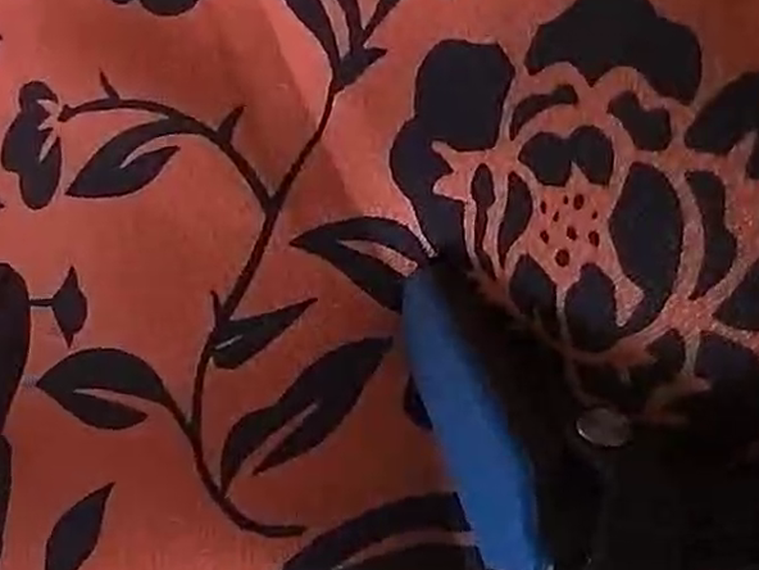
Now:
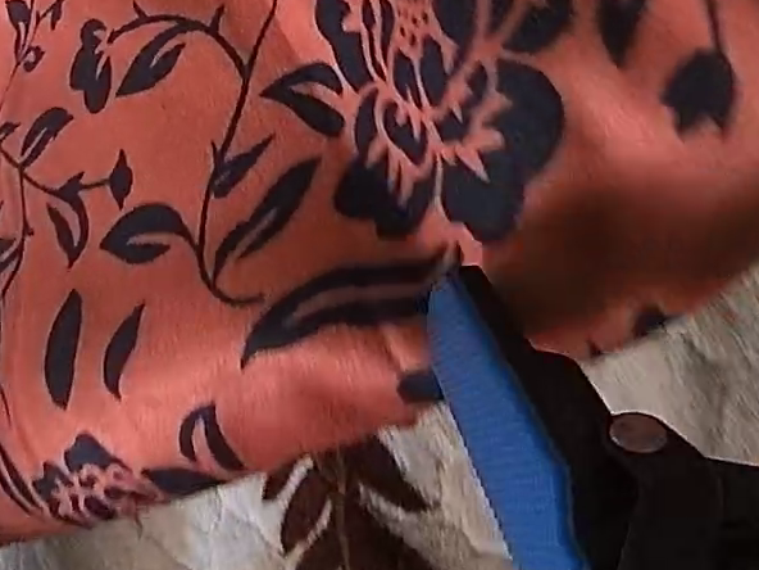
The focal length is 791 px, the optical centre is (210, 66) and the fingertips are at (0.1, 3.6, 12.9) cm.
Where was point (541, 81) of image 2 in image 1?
[756, 367]
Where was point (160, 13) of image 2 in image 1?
[141, 97]
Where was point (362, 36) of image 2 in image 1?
[465, 209]
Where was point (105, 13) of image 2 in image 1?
[58, 77]
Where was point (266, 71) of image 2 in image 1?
[303, 212]
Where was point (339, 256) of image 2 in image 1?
[413, 481]
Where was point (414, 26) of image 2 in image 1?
[571, 241]
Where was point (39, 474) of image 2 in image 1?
out of view
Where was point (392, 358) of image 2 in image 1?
out of view
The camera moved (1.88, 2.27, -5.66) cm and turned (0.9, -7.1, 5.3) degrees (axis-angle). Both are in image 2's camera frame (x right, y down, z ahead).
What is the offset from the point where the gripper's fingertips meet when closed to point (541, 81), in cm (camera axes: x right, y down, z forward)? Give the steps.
Same point in image 1: (756, 367)
Lens distortion: too large to triangulate
Depth ~ 11.3 cm
Right of the camera ~ 5.1 cm
Down from the camera ~ 0.2 cm
Offset = (right, down, depth) - fingertips = (5.1, 0.2, 11.3) - (0.1, 3.6, 12.9) = (5.0, -3.4, -1.6) cm
Between the fingers? no
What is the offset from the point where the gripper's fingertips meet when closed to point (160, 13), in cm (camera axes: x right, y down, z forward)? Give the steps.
Same point in image 1: (141, 97)
Lens distortion: small
Corrected for the turn = (141, 97) rotated by (-0.9, 7.1, -5.3) degrees = (243, 111)
Shift in y = 111 - 13 = 98 px
Pixels from centre = 111 - 66 = 45 px
Depth = (focal length * move down - pixels from centre * move ahead) / shift = (791 * 2.27 - 45 * (-5.66)) / 98 = (1795.57 - (-254.7)) / 98 = 2050.27 / 98 = 20.9 cm
Right of the camera = (x - centre x) * depth / focal length = (160 - 210) * 20.9 / 791 = -1.3 cm
Down from the camera = (y - centre y) * depth / focal length = (13 - 66) * 20.9 / 791 = -1.4 cm
Offset = (right, down, depth) - fingertips = (-1.3, -1.4, 20.9) - (0.1, 3.6, 12.9) = (-1.4, -5.0, 8.0) cm
Between the fingers? no
